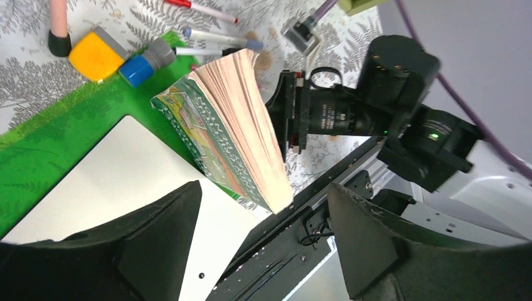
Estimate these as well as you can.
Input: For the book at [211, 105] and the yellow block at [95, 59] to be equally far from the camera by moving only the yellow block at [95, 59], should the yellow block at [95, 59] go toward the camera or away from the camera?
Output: toward the camera
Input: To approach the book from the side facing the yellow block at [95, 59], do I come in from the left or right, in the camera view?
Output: left
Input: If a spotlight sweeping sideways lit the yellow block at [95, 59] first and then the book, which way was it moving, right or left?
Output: right
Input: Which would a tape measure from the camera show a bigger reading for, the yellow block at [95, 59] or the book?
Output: the yellow block
